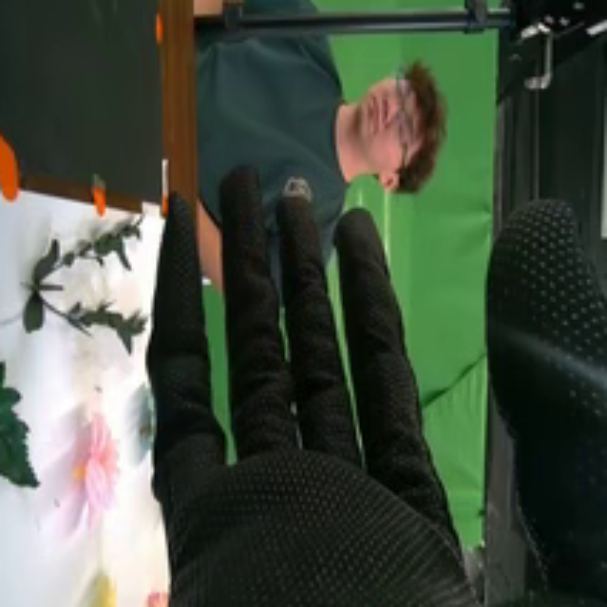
- What's the difference between how far the point at <66, 280> is and how far the lobed green leaf at pixel <4, 437> is from the camera?
A: 2 inches
B: 4 inches
C: 3 inches
- A
- Is the pink flower at pixel <98, 471> more remote from the camera than the point at <457, 141>?
A: Yes
B: No
- B
- Could you tell me how far apart the pink flower at pixel <98, 471> and the point at <346, 123> really are?
A: 30 inches
B: 43 inches
- A
- Can you tell me whether the point at <346, 123> or the point at <47, 243> is closer to the camera?
A: the point at <346, 123>
B: the point at <47, 243>
- B
